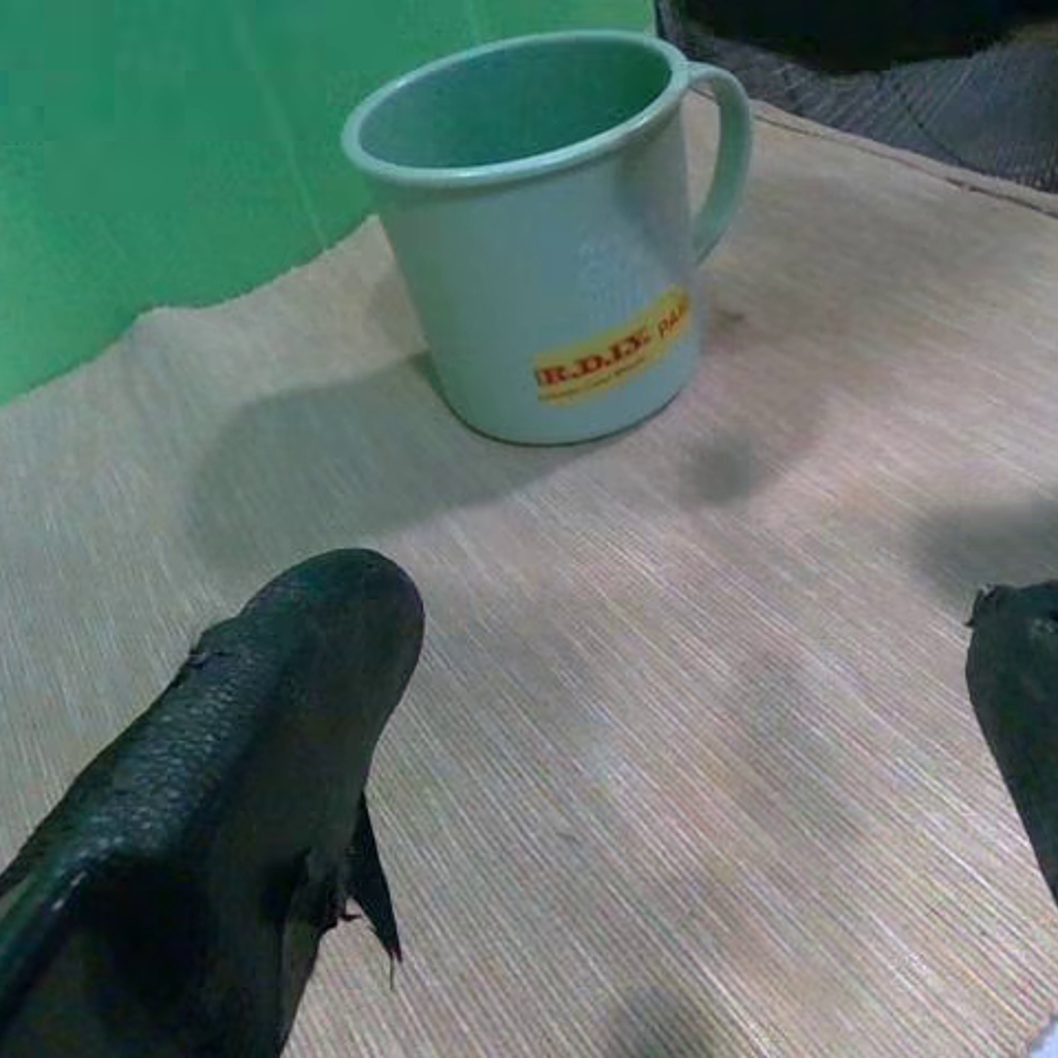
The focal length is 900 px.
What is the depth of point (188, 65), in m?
0.282
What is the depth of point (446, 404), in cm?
26.2
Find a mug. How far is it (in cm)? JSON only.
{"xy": [543, 234], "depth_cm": 19.6}
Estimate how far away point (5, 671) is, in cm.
22.1
